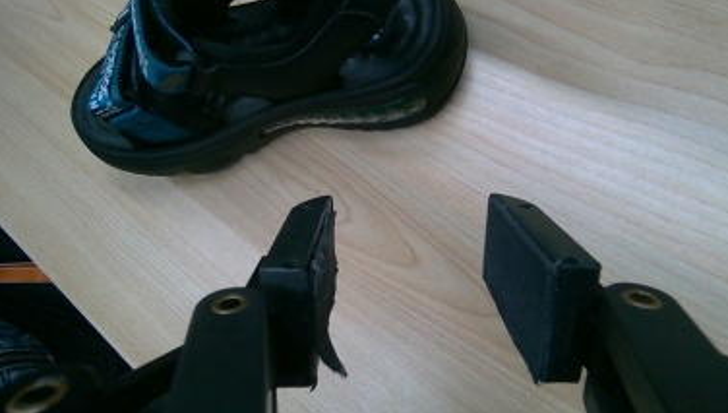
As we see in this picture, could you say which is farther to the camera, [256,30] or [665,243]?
[256,30]

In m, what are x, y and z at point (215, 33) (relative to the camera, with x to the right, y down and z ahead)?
(-0.074, -0.087, 0.212)

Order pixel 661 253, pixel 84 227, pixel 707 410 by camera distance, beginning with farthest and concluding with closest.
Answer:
pixel 84 227 > pixel 661 253 > pixel 707 410

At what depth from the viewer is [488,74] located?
192 millimetres

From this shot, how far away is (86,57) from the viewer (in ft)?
0.900

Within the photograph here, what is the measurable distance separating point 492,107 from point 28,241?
268 mm

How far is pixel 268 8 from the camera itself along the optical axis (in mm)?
204

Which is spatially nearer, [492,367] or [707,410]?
[707,410]

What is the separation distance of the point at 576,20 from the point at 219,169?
0.187 metres

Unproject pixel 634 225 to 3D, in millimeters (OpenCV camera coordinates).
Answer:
(105, 7, 159)

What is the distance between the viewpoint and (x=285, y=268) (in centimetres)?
7.3

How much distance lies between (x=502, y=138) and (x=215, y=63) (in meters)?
0.120

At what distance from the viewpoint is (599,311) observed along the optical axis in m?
0.069

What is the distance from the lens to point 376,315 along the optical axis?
0.180 meters

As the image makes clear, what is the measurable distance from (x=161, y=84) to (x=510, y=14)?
15.6 cm

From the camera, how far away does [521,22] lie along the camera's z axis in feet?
0.634

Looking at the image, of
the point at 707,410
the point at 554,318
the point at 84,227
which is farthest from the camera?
the point at 84,227

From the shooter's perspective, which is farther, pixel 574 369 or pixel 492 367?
pixel 492 367

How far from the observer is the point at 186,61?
140mm

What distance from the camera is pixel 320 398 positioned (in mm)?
179

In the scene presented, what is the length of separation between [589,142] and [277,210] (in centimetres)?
14.3

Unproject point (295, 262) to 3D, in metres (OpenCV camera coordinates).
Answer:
(-0.012, 0.010, 0.075)

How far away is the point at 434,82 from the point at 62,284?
0.223m
